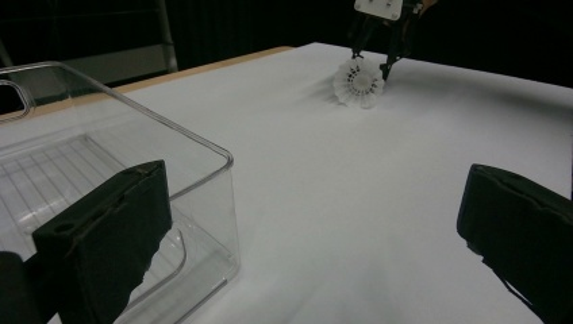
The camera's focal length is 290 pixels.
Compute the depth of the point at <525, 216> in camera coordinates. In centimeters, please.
7 cm

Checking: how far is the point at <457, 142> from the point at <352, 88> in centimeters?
15 cm

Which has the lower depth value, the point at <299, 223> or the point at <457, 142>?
The point at <299, 223>

